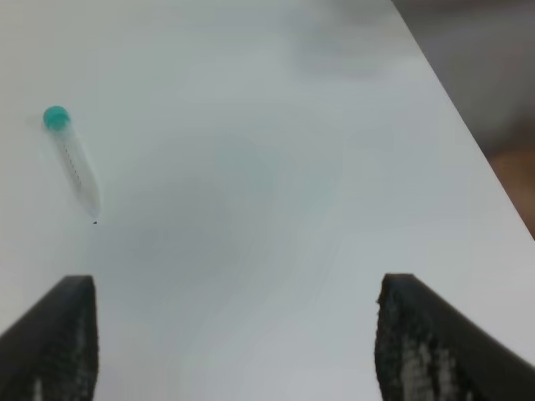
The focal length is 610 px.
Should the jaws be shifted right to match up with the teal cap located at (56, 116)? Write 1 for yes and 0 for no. 0
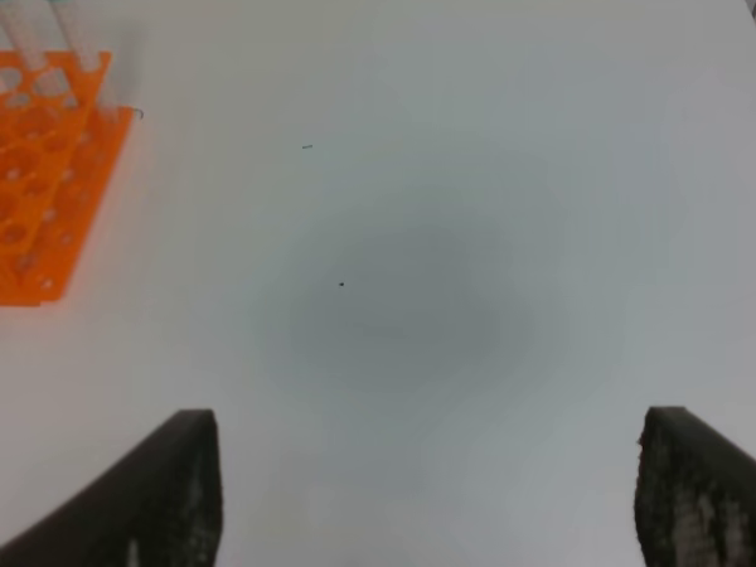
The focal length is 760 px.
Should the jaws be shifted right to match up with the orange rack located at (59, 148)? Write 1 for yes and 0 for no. 0
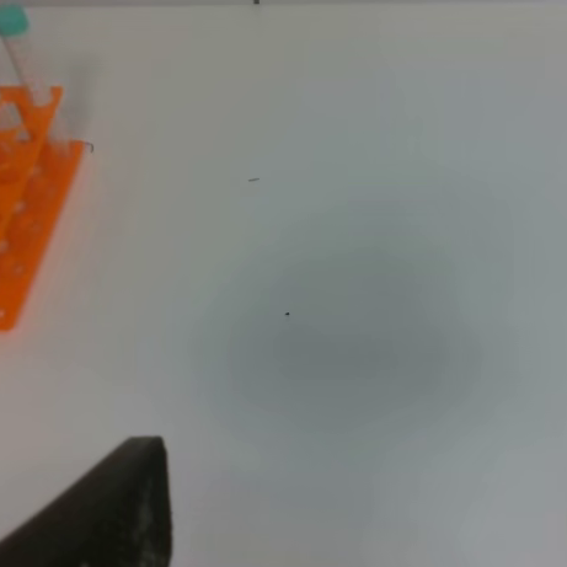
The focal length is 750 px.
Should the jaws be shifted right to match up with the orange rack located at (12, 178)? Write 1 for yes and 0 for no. 0
